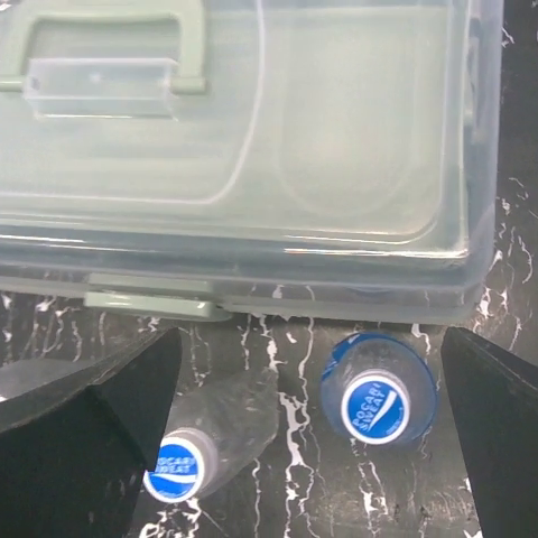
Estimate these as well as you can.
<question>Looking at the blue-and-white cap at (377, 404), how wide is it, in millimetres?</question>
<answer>29 millimetres</answer>
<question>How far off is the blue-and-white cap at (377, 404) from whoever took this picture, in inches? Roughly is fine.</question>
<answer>Depth: 8 inches.</answer>
